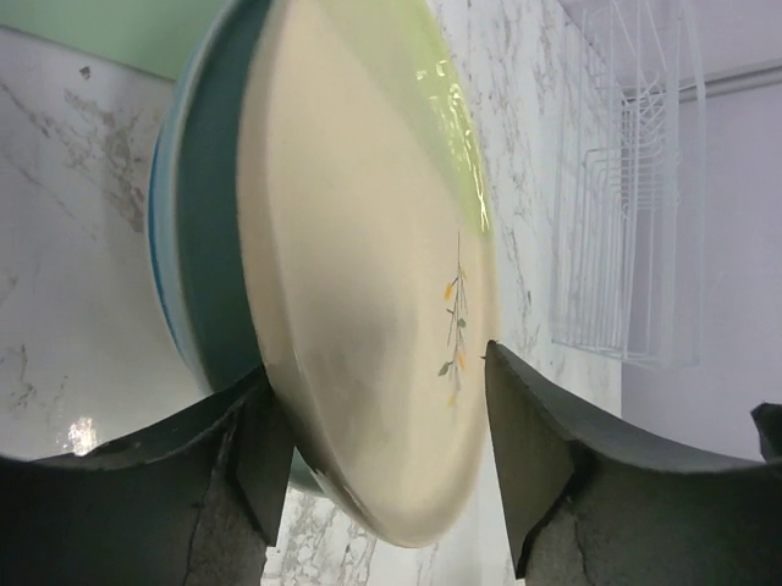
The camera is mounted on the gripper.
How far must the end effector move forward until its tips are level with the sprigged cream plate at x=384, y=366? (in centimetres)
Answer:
Looks like 0.9 centimetres.
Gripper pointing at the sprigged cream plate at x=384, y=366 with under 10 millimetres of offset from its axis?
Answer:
Nope
